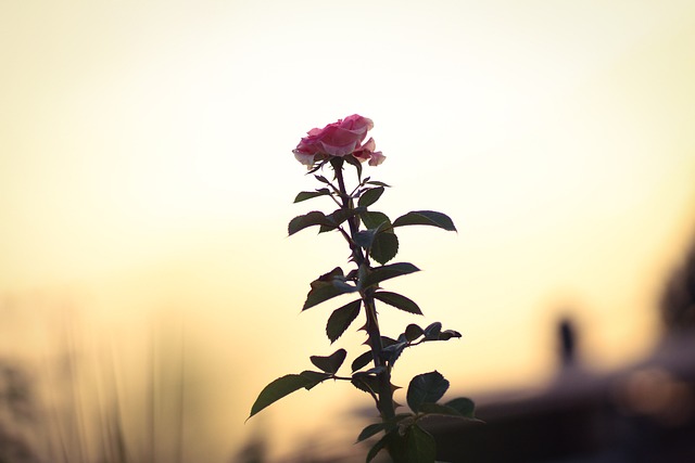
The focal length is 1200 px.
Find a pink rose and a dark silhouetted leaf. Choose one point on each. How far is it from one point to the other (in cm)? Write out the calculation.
Pink rose: at (339, 142), depth ≈ 99.2 cm
Dark silhouetted leaf: at (426, 219), depth ≈ 98.0 cm
Difference in the image plane ≈ 9.6 cm
Depth difference = 99.2 − 98.0 = 1.2 cm
Total distance = √(difference in the image plane² + depth difference²) = √(9.6² + 1.2²) = 9.7 cm
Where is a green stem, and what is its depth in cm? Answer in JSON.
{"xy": [366, 300], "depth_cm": 97.0}
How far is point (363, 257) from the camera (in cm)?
96.2
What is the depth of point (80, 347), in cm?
142.8
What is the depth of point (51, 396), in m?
1.405
